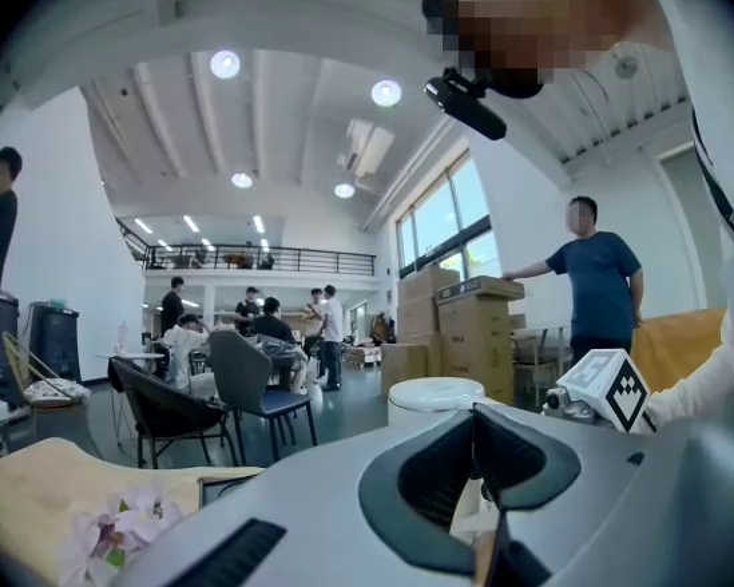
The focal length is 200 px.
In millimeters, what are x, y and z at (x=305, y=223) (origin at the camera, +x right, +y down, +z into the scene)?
(-1856, -2108, 5887)

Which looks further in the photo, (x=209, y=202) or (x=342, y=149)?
(x=209, y=202)

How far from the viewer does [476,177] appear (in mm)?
3278

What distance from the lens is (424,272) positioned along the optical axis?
86.41 inches

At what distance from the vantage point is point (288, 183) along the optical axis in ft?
19.362

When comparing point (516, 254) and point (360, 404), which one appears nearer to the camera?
point (360, 404)

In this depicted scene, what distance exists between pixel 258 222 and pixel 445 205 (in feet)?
18.306

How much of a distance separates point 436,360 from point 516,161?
9.947ft

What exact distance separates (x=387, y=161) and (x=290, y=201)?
3.124m

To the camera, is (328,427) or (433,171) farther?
(433,171)

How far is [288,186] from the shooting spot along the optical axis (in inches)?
231.28

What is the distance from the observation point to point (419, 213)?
496.9cm

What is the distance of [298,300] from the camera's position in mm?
6344

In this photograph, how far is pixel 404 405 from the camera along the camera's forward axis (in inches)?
9.05

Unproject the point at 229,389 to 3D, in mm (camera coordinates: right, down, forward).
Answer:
(-725, 488, 879)

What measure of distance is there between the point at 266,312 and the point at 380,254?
4353 millimetres

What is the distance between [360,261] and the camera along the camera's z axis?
609.5 centimetres

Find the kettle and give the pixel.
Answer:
[435, 399]
